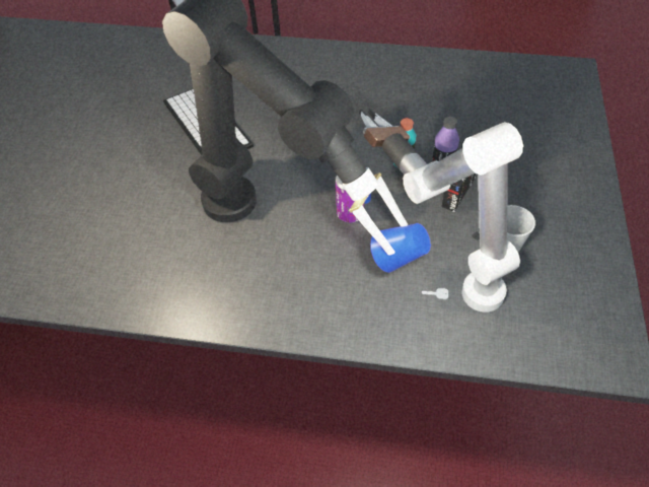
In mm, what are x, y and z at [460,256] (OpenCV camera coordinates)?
(311, 29, 1342)

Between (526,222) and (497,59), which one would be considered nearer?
(526,222)

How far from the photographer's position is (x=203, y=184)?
135.3 cm

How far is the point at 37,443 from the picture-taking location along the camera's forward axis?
182.5 centimetres

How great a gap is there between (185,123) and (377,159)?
536 millimetres

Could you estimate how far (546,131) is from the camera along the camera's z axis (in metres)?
1.579

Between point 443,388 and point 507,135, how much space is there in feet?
3.598

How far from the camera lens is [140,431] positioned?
1.835 metres

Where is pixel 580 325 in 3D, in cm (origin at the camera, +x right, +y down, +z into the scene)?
(53.4, 17.0, 122.5)

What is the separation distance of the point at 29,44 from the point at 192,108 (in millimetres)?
664

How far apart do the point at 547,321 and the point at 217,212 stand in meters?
0.775

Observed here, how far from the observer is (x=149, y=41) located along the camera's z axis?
1.888 metres

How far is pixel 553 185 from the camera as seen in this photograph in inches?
57.58

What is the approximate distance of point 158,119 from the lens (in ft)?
5.449

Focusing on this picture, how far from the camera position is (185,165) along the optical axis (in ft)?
5.075

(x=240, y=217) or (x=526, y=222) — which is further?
(x=240, y=217)

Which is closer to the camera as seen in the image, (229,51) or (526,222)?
(229,51)
